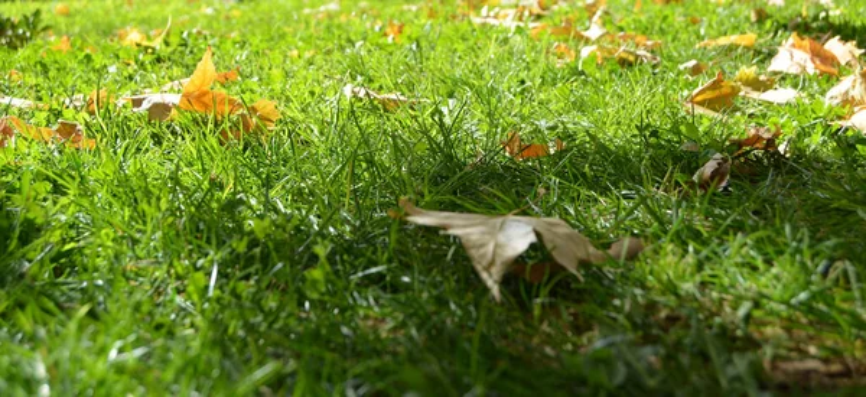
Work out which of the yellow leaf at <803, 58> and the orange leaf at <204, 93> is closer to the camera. the orange leaf
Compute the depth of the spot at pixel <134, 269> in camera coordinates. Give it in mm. around 1351 mm
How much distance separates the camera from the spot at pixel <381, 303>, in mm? around 1315 mm
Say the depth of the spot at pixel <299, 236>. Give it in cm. around 139.6 cm
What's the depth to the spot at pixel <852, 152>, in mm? around 1578 mm
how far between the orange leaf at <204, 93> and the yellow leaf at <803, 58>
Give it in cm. around 91.7 cm
